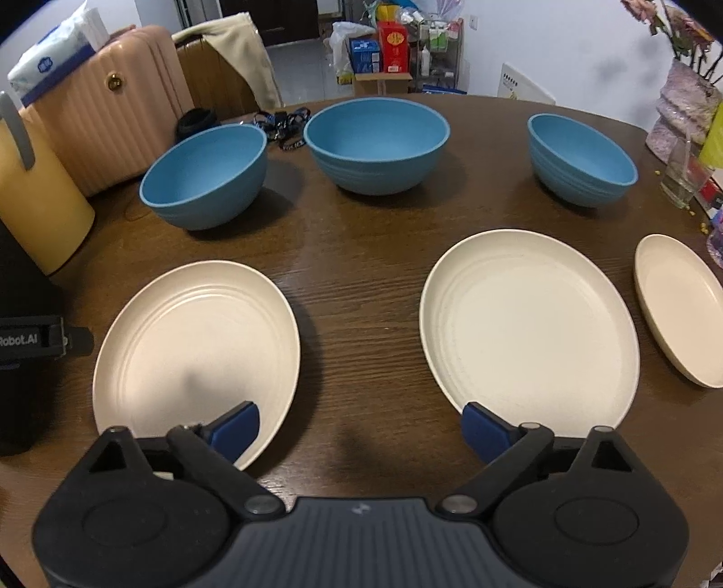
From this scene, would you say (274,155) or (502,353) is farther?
(274,155)

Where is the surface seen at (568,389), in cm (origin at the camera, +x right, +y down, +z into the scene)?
(16.2, 5.1, 22.7)

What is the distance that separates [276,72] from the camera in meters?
2.57

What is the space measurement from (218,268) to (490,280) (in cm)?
24.0

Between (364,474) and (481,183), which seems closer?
(364,474)

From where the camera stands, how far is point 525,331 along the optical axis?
253 millimetres

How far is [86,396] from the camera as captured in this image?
24.7cm

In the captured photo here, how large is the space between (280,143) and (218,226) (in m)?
0.17

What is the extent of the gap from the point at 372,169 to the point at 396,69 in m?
1.69

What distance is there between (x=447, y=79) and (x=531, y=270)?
78.03 inches

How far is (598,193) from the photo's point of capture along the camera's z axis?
278 mm

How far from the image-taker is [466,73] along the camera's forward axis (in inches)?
57.21

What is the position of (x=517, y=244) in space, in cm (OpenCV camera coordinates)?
(14.2, -7.4, 28.0)

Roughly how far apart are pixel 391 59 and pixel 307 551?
77.05 inches

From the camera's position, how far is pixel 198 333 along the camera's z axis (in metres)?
0.26

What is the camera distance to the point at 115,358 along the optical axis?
244mm

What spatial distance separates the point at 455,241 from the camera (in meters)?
0.31

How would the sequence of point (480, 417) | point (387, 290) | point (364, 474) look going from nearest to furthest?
point (480, 417) < point (364, 474) < point (387, 290)

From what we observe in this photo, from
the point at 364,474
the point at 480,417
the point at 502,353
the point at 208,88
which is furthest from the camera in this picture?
the point at 208,88

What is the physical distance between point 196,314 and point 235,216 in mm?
115

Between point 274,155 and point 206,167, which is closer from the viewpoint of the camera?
point 206,167

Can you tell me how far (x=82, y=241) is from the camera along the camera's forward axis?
1.184ft

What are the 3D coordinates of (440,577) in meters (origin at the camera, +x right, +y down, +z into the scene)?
(0.011, 0.037, 0.038)
